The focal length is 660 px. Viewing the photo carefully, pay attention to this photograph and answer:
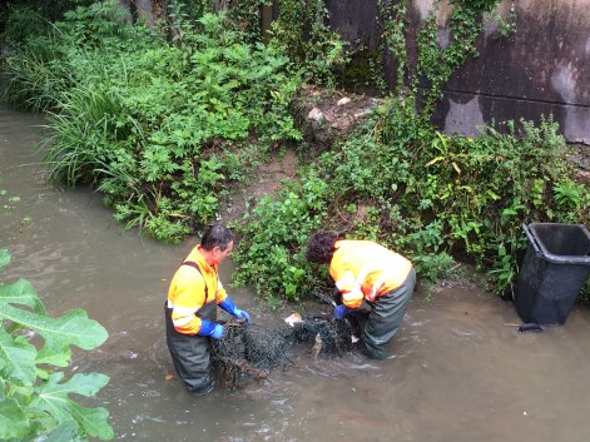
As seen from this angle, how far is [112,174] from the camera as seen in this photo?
766 centimetres

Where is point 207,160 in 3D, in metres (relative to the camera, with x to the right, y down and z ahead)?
(-0.99, -0.68, 7.53)

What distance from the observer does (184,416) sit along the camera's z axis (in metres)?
4.86

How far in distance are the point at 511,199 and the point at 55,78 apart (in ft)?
23.3

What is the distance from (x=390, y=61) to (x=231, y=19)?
272 cm

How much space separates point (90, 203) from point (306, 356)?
373cm

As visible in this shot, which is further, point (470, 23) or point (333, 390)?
point (470, 23)

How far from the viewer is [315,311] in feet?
19.7

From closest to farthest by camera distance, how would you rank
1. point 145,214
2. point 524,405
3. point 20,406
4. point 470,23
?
point 20,406 < point 524,405 < point 470,23 < point 145,214

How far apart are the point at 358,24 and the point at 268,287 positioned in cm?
331

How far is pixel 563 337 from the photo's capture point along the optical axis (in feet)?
18.4

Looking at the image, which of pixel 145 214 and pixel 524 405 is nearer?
pixel 524 405

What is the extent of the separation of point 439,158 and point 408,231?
75 centimetres

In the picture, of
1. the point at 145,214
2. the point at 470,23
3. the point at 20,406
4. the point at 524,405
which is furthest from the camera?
the point at 145,214

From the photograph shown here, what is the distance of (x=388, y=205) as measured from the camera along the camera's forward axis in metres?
6.39

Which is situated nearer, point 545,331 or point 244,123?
point 545,331

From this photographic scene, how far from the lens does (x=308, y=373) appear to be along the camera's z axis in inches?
207

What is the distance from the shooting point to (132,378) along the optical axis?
17.1 ft

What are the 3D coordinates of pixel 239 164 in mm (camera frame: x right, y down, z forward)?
(-608, -622, 7324)

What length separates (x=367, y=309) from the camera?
18.3 ft

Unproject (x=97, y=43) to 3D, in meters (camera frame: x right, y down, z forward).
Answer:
(-3.08, -2.77, 10.45)

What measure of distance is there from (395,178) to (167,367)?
2.81 m

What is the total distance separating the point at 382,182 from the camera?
255 inches
